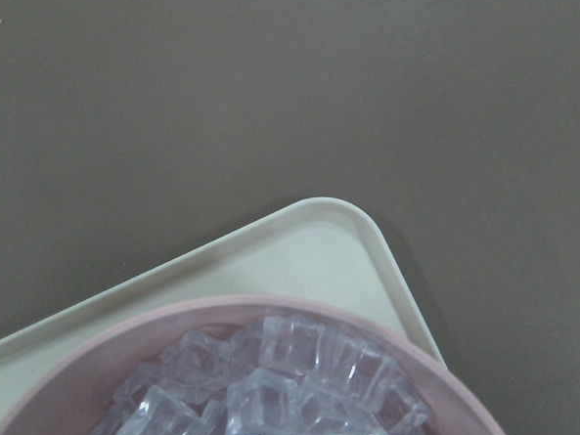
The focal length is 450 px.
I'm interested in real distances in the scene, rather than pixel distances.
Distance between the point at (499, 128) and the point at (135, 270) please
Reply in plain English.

Measured in 3D, the distance from the point at (499, 128) to the point at (135, 270) is 22.3 centimetres.

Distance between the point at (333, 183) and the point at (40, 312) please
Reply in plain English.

Measured in 3D, the distance from the point at (333, 183) to the point at (40, 312) is 17.9 centimetres.

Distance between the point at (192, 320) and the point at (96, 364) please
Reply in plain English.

Measured in 3D, the distance from the point at (192, 320) to the point at (96, 364) is 4.0 centimetres.

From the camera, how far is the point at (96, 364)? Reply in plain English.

Seen from the camera, the point at (96, 364) lies at a depth of 17.4 centimetres.

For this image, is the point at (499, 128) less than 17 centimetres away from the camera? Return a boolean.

False

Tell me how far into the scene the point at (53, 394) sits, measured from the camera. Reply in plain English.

The z-distance from the camera to the point at (53, 394) is 16.8 centimetres.

